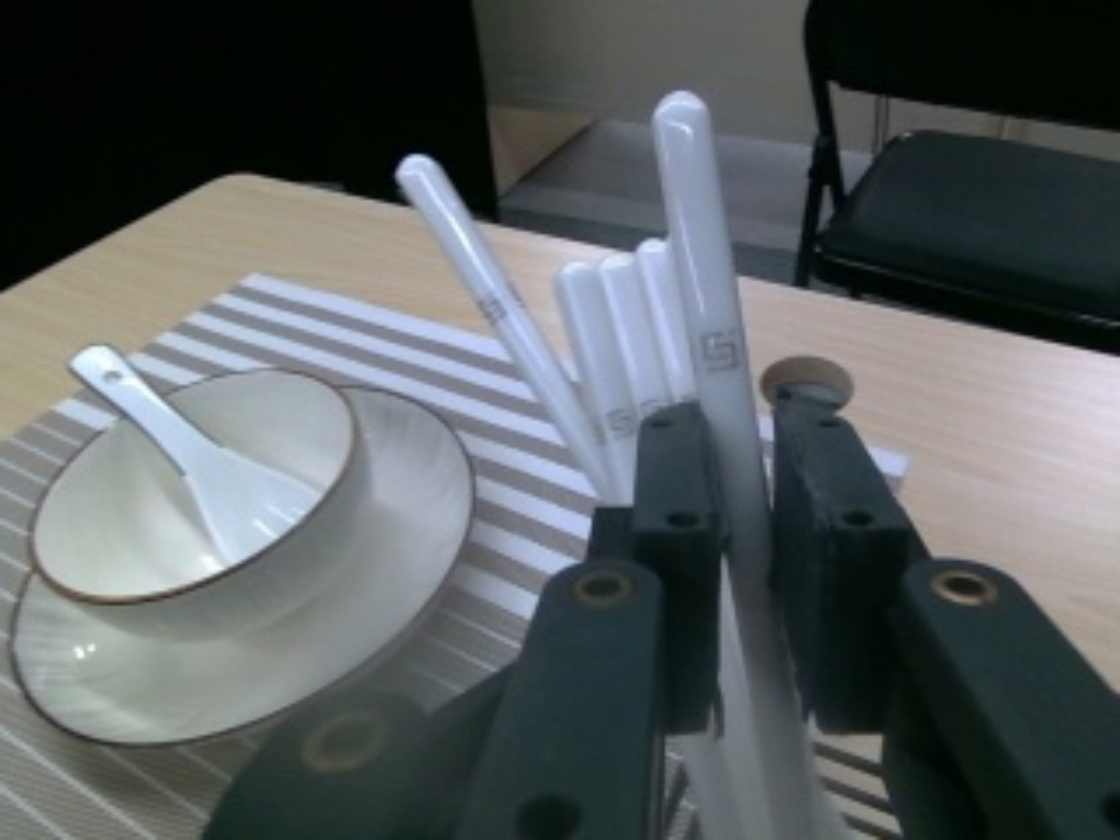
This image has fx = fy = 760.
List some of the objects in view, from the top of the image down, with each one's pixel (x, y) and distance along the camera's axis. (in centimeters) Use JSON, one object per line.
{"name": "white spoon", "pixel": [246, 505], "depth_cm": 31.0}
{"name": "white bowl", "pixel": [117, 533], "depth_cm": 30.1}
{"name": "white plate", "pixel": [96, 680], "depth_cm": 28.6}

